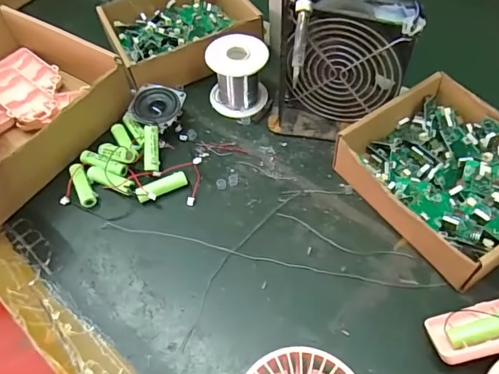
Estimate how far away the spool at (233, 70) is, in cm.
49.0
